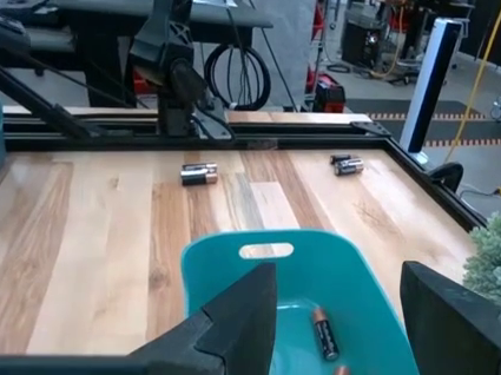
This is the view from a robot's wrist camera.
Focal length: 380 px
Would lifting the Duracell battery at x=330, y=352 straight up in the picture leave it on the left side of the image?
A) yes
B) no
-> B
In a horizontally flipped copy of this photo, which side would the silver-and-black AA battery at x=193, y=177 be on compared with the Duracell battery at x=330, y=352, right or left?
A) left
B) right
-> B
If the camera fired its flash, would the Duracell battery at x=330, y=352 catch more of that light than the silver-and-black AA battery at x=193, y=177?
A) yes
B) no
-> A
